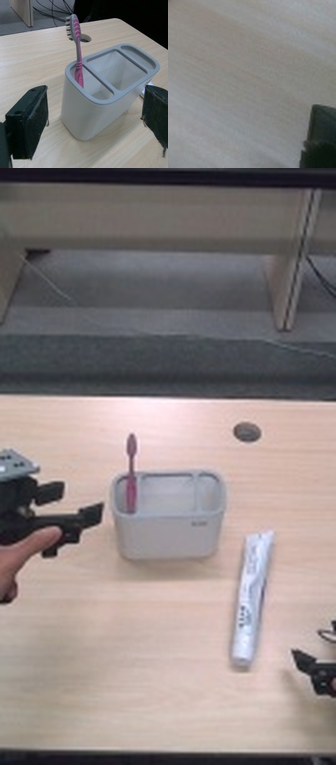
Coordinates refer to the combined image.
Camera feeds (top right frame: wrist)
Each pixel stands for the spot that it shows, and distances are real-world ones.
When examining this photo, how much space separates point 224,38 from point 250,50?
1.3 centimetres

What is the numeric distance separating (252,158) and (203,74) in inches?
1.60

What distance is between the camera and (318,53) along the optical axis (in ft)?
0.514

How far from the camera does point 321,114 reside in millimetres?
96

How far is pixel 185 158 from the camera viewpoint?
4.84 inches

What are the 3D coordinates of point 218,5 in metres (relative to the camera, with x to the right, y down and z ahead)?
(-0.017, -0.038, 0.162)

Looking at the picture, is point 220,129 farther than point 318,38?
No

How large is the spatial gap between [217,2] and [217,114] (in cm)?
5.9

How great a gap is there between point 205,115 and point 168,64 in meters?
0.029

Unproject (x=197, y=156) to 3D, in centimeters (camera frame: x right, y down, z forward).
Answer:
(-2.1, 2.8, 12.4)

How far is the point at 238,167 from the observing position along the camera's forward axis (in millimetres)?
125

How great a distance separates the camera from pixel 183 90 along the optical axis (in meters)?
0.137

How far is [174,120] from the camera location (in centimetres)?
13.0

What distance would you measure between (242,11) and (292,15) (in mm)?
23

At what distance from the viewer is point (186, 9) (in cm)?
15.8

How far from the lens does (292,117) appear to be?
0.139 metres

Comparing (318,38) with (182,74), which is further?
(318,38)

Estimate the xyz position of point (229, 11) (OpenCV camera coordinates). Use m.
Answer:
(-0.011, -0.035, 0.161)

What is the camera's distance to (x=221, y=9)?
16.1 cm
